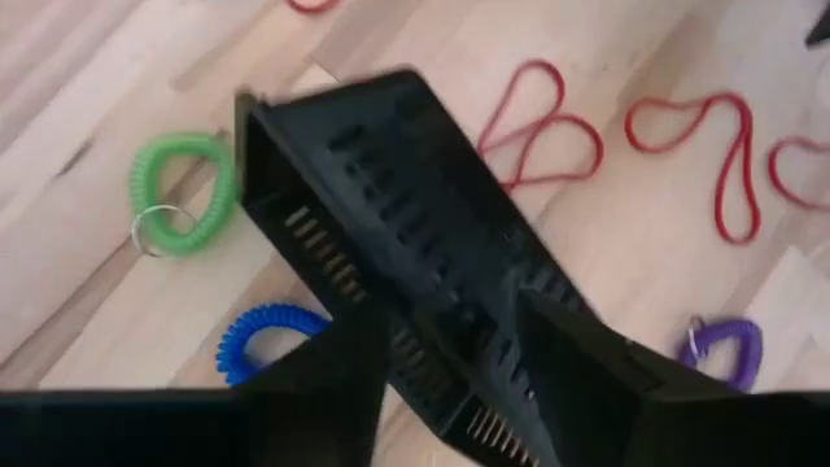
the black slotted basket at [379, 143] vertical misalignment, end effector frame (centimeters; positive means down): -4
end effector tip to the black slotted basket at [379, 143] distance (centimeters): 5
